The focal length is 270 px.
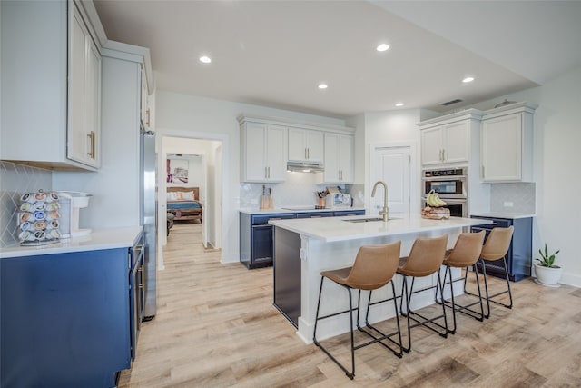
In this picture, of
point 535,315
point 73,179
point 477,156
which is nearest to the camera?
point 73,179

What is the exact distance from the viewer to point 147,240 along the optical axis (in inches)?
96.2

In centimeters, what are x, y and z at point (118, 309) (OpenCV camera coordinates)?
(-101, 68, 161)

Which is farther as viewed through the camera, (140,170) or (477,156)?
(477,156)

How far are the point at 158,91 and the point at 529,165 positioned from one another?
5458mm

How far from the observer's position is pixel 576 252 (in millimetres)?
3512

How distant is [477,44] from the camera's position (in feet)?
9.16

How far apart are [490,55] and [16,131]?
4198mm

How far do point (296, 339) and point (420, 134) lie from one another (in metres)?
4.06

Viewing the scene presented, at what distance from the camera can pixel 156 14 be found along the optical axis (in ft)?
7.59

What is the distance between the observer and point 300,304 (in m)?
2.34

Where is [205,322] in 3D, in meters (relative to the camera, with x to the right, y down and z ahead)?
(-0.79, 1.19, 2.53)

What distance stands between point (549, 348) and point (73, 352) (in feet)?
10.8

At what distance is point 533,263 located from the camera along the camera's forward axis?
388 centimetres

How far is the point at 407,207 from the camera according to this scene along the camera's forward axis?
193 inches

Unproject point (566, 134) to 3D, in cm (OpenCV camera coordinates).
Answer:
(362, -78, 359)

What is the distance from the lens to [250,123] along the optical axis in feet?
14.5

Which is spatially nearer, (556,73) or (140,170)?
(140,170)

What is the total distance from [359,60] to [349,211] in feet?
8.58

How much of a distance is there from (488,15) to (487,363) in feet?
9.15

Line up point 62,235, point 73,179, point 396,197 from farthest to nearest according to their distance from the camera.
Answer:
point 396,197 > point 73,179 > point 62,235

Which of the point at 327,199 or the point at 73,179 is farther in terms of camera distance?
the point at 327,199

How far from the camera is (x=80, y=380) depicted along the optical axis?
1.54 meters
